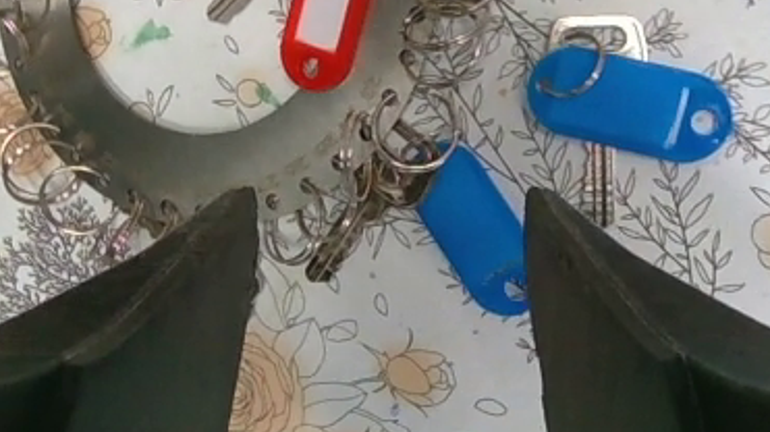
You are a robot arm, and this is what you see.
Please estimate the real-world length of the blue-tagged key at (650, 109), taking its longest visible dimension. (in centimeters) 5 centimetres
